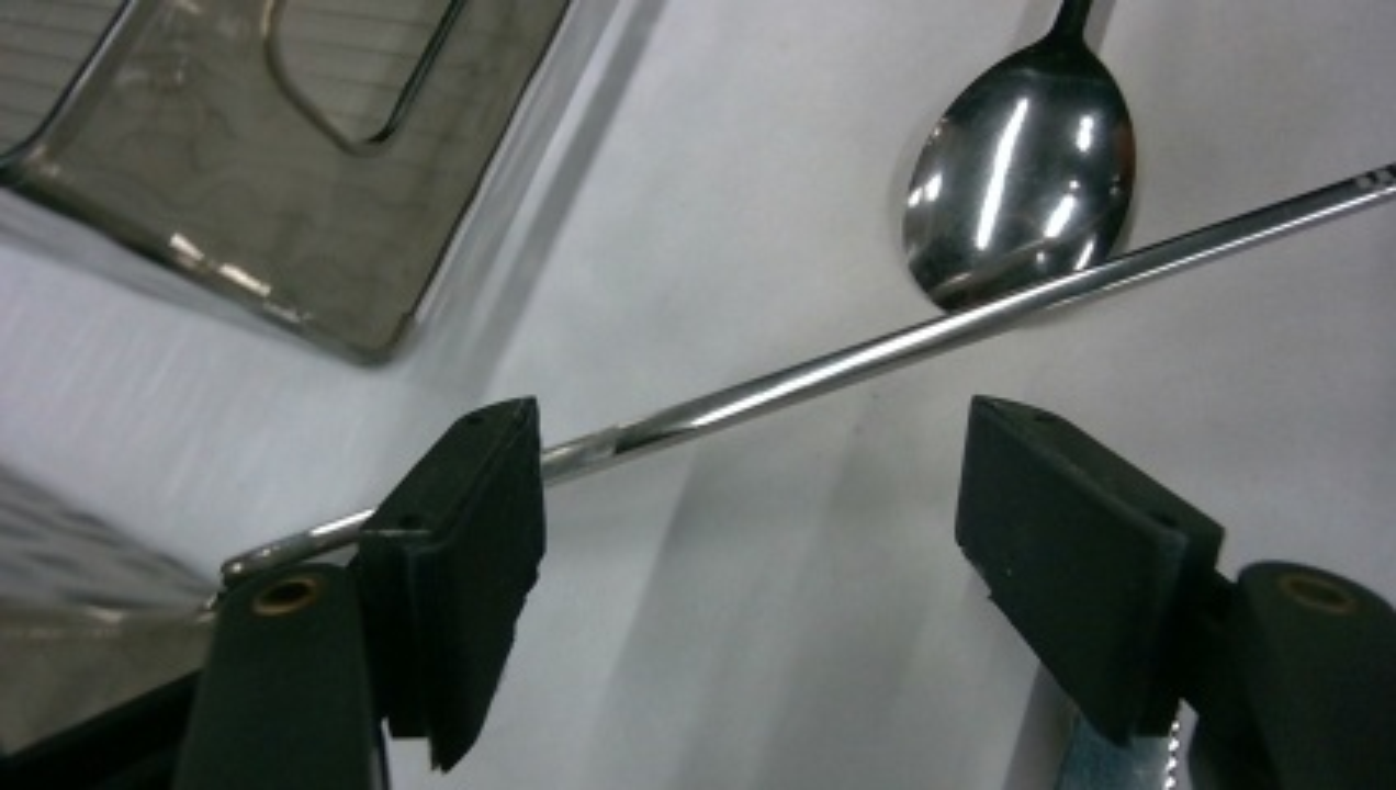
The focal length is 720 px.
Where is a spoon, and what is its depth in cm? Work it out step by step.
Position in the image: (1019, 189)
Endpoints: (981, 77), (1048, 277)
Size in the image = √((1048 − 981)² + (277 − 77)²) = 211 px
True size ≈ 3.9 cm
Distance = focal length × true size / size in the image = 720 × 3.9 / 211 = 13.3 cm
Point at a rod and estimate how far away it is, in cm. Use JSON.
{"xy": [623, 442], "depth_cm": 14.1}
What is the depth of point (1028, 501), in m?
0.080
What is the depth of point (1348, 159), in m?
0.125
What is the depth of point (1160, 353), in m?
0.122
